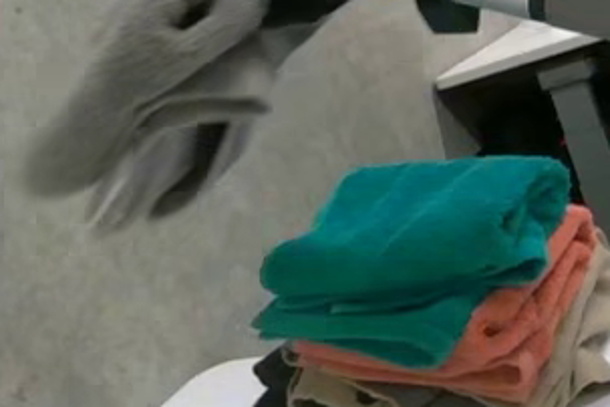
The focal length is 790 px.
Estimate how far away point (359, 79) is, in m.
1.50
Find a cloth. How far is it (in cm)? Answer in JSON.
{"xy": [409, 246], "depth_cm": 55.3}
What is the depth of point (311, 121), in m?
1.31
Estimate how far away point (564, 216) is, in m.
0.59
